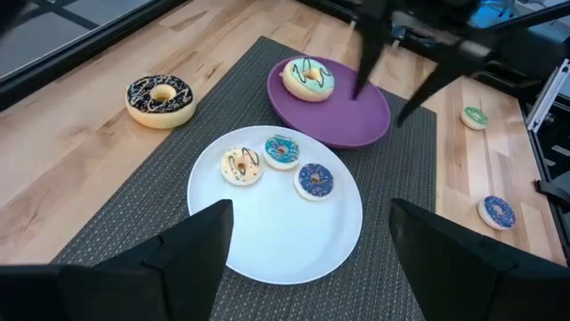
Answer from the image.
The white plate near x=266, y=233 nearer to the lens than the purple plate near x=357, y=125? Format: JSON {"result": true}
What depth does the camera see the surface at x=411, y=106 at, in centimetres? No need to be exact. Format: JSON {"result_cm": 26}
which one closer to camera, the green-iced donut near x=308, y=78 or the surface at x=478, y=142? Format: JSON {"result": "green-iced donut near x=308, y=78"}
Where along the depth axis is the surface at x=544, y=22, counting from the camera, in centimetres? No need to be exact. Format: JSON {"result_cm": 54}
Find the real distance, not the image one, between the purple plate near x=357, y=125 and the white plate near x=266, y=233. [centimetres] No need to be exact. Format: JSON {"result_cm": 23}
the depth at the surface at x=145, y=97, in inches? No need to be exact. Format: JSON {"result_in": 14}
